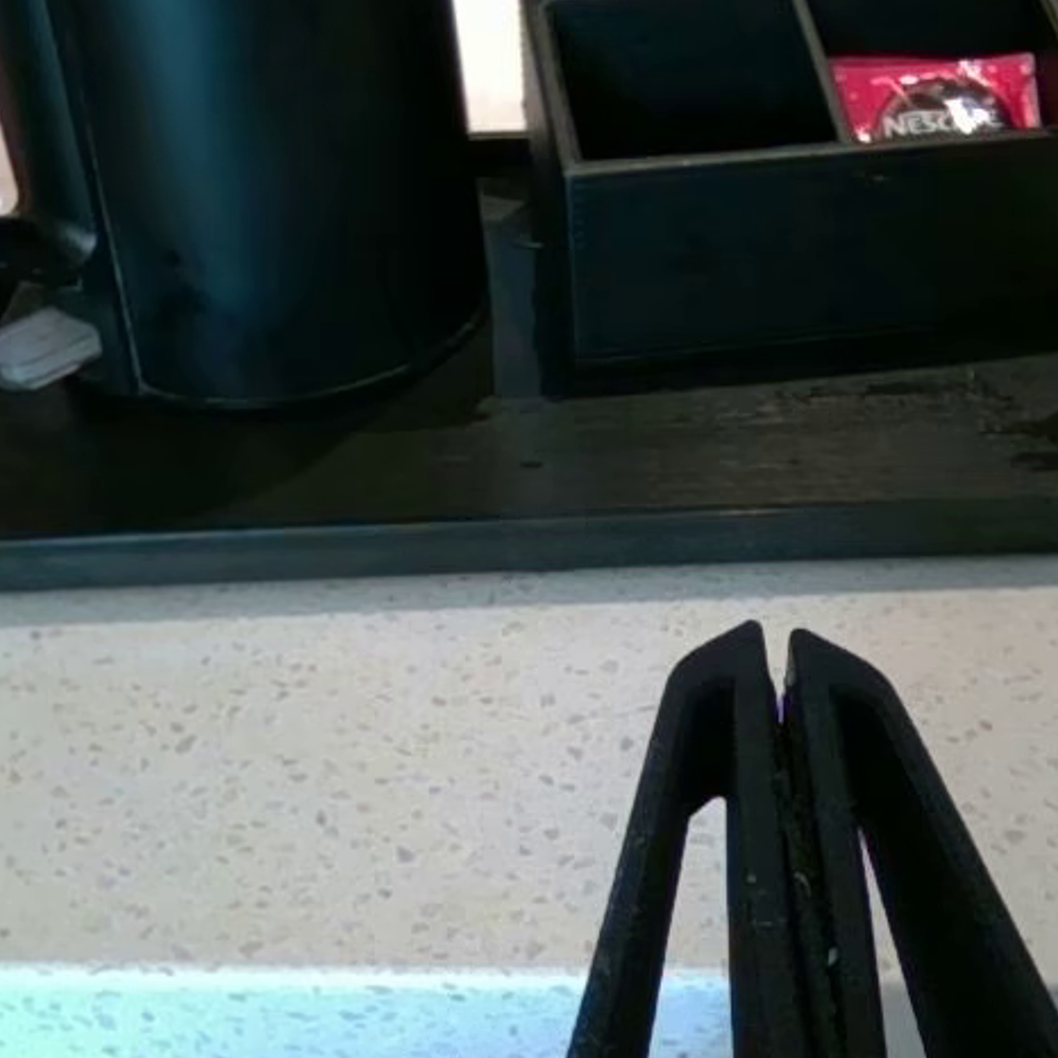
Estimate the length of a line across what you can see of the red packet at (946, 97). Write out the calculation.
True size ~ 6.2 cm
Endpoints: (842, 100), (1037, 95)
Size in the image = sqrt((1037 - 842)**2 + (100 - 95)**2) = 195 px
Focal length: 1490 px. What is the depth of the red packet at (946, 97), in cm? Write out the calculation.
Depth = focal length * true size / size in the image = 1490 * 6.2 / 195 = 47.4 cm
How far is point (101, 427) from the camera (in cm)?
42.0
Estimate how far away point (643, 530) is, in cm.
37.1
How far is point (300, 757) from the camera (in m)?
0.331
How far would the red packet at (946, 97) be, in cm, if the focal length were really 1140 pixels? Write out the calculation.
Depth = focal length * true size / size in the image = 1140 * 6.2 / 195 = 36.2 cm
